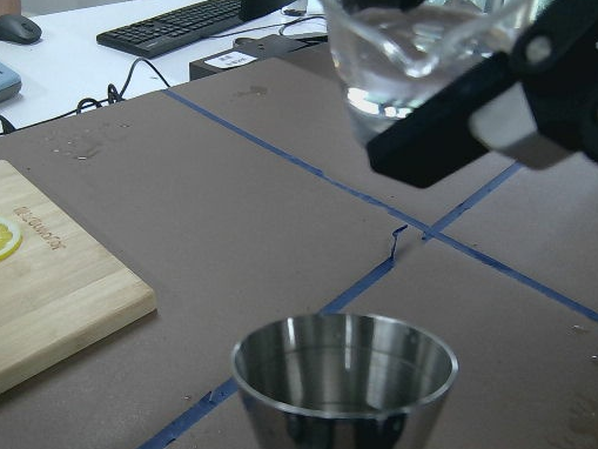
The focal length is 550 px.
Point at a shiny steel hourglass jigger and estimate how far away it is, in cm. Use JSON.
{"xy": [343, 403], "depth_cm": 14.9}
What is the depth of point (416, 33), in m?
0.144
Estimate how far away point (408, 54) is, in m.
0.135
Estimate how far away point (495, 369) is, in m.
0.371
